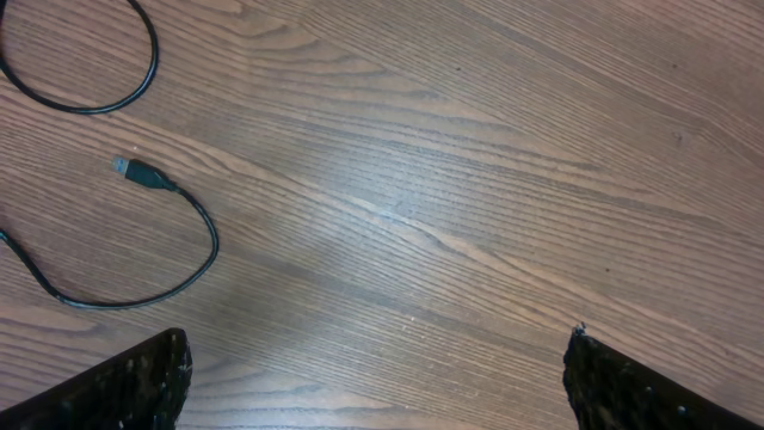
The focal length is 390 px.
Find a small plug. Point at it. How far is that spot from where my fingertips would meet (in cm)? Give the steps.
Where the fingertips would meet: pixel (379, 353), depth ~ 9.5 cm
Small plug: pixel (139, 172), depth ~ 29.8 cm
Forward = object depth - fingertip depth = 29.8 - 9.5 = 20.3 cm
Right of the fingertips ~ -18.8 cm
Down from the fingertips ~ -6.7 cm
Total distance = sqrt(forward**2 + right**2 + down**2) = sqrt(20.3**2 + (-18.8)**2 + (-6.7)**2) = 28.5 cm
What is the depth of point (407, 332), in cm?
35.3
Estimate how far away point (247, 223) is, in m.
0.325
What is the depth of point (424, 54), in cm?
35.9
